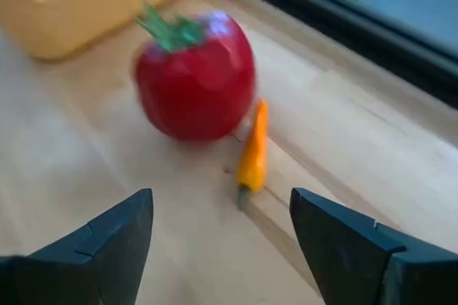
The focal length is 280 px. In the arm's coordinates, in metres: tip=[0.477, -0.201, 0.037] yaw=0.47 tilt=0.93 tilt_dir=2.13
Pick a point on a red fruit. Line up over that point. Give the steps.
Red fruit: pixel (194, 71)
Spot straight below the gripper: (230, 230)
Error right in the picture: about -0.011 m
Error up in the picture: about 0.053 m
Picture right, in the arm's axes = (cos(yaw), sin(yaw)) = (cos(0.47), sin(0.47)) = (0.892, 0.453)
Picture up, in the arm's axes = (-sin(yaw), cos(yaw)) = (-0.453, 0.892)
Move = error right * picture right + error up * picture up = -0.011 * (0.892, 0.453) + 0.053 * (-0.453, 0.892) = (-0.034, 0.042) m
Goal = tip + move = (0.477, -0.201) + (-0.034, 0.042) = (0.443, -0.159) m
Length of the move = sqrt((-0.034)^2 + 0.042^2) = 0.054 m
Already lined up (within 0.02 m)? 0.054 >= 0.02, so no
